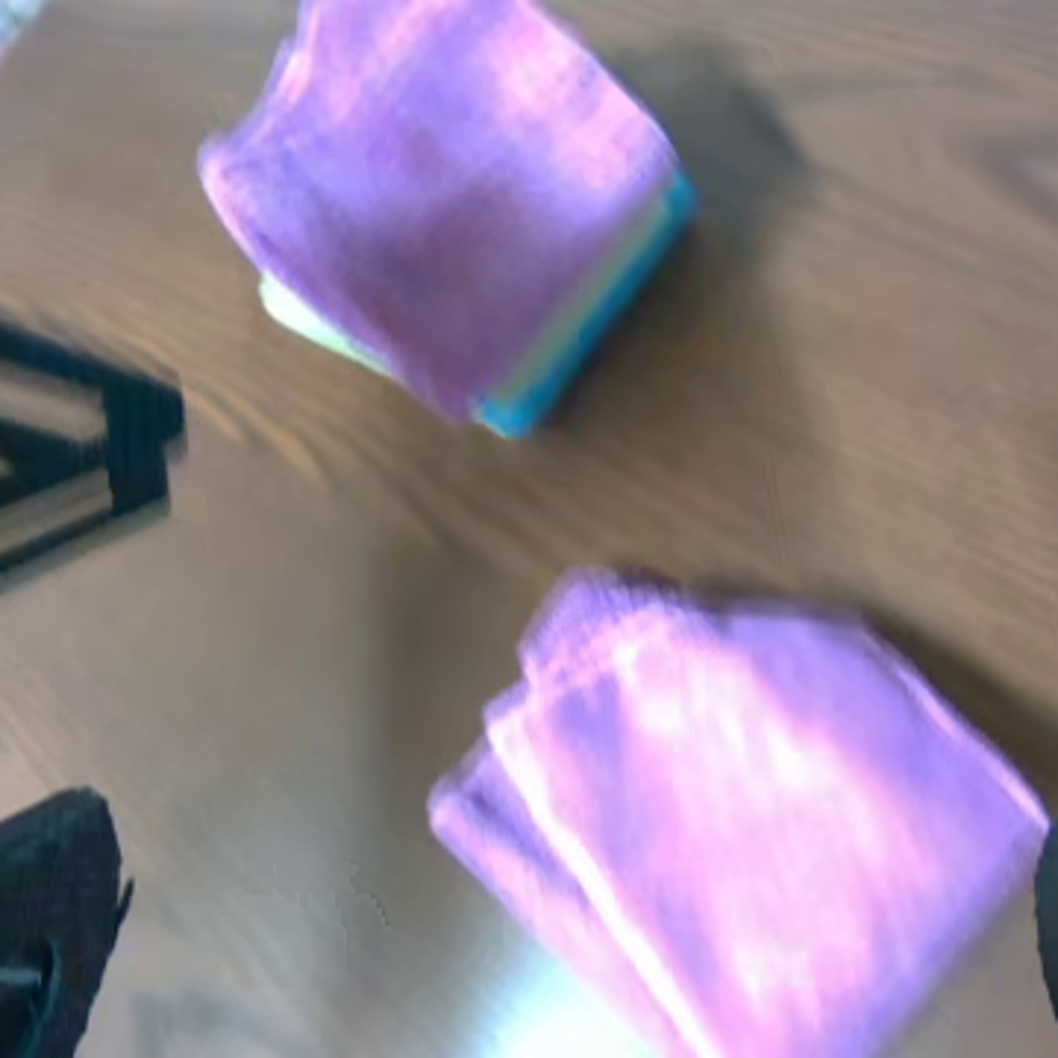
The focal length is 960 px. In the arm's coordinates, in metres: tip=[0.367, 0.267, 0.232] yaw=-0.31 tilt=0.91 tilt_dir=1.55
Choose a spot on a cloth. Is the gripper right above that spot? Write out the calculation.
Cloth: pixel (739, 818)
Where the gripper would land: (818, 931)
Error right in the image ≈ -0.021 m
Error up in the image ≈ 0.031 m
Image right, in the arm's axes = (cos(yaw), sin(yaw)) = (cos(-0.31), sin(-0.31)) = (0.952, -0.305)
Image up, in the arm's axes = (-sin(yaw), cos(yaw)) = (0.305, 0.952)
Move = error right * image right + error up * image up = -0.021 * (0.952, -0.305) + 0.031 * (0.305, 0.952) = (-0.011, 0.036) m
Target = tip + move = (0.367, 0.267) + (-0.011, 0.036) = (0.356, 0.303) m
Length of the move = sqrt((-0.011)^2 + 0.036^2) = 0.038 m
Lined up (within 0.02 m)? 0.038 >= 0.02, so no
